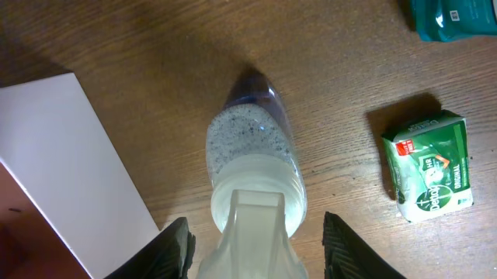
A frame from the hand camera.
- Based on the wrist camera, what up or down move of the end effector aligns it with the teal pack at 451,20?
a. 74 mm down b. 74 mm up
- b
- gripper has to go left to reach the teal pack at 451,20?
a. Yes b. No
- b
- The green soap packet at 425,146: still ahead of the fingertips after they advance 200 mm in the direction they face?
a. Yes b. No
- b
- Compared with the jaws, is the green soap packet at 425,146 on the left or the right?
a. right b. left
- a
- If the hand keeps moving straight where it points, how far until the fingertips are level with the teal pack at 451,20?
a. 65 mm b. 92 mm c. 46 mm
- b
